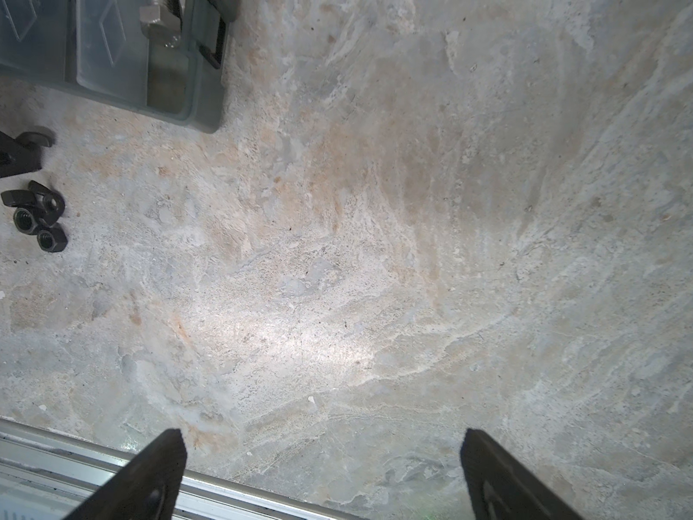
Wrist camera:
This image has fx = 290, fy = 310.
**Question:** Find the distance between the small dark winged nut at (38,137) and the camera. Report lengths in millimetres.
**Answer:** about 223 mm

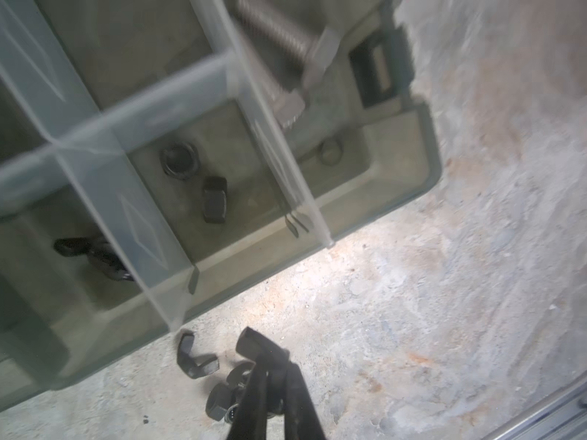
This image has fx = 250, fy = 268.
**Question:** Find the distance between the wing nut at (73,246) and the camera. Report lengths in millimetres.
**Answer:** about 115 mm

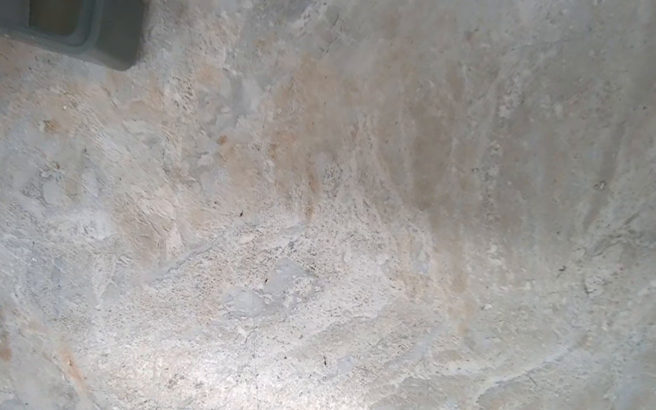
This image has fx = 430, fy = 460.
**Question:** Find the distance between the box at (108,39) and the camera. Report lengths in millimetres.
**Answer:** about 188 mm

